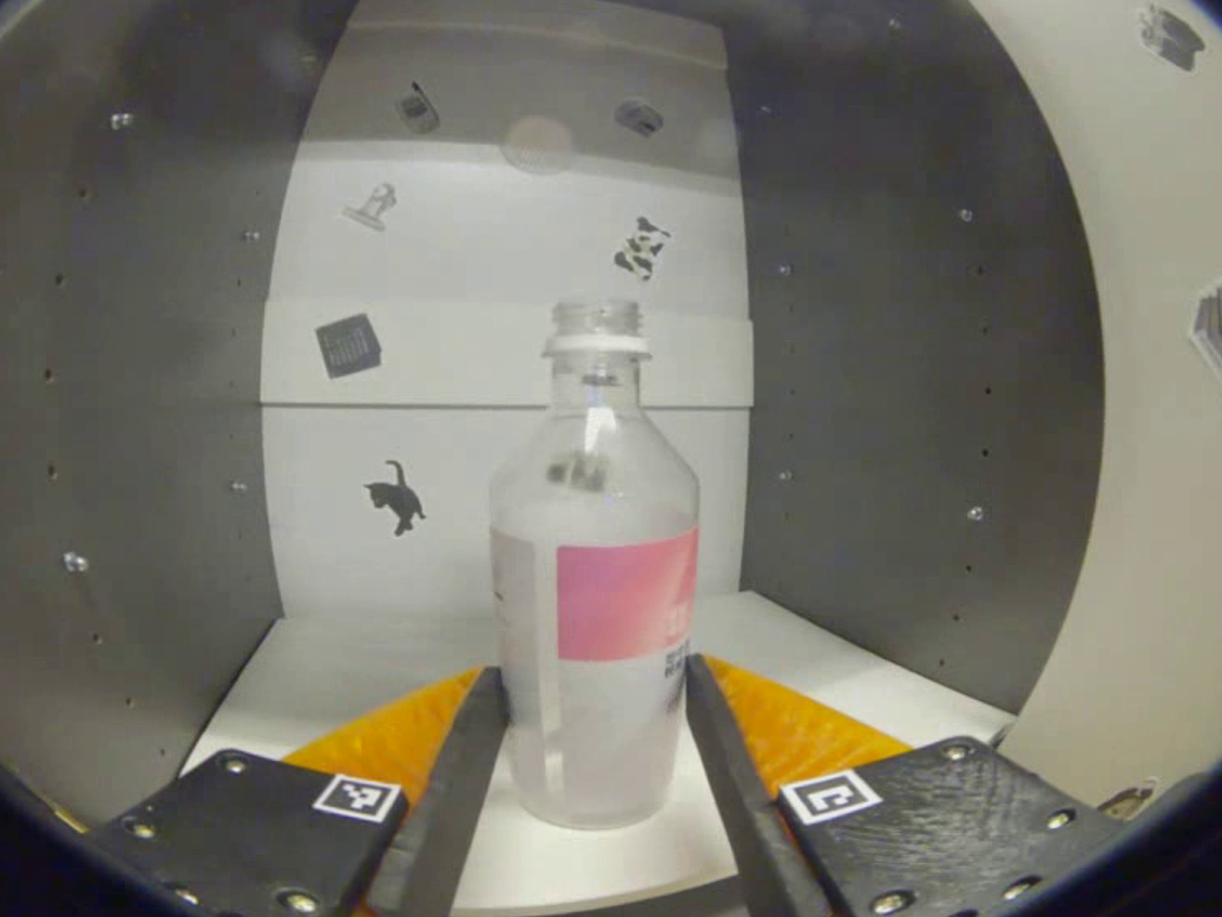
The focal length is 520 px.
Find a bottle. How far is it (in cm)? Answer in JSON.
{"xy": [598, 590], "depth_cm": 11.3}
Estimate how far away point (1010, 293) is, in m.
0.188
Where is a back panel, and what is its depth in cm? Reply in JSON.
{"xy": [518, 232], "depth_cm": 36.4}
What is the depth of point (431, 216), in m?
0.346
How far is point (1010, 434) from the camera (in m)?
0.191
